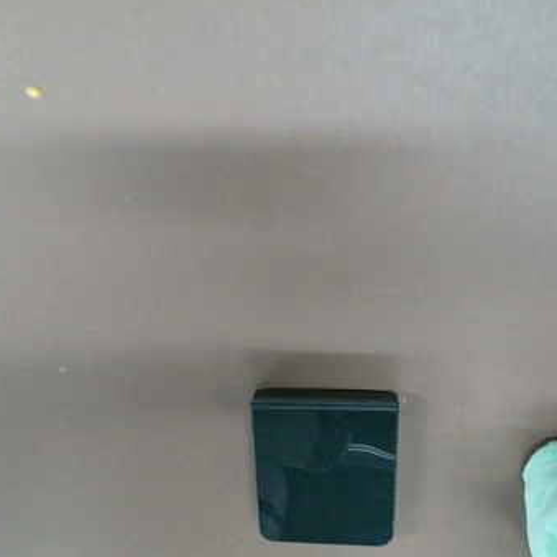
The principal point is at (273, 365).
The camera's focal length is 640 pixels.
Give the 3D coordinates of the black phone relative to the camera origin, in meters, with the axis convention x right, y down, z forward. (0.028, 0.062, 0.321)
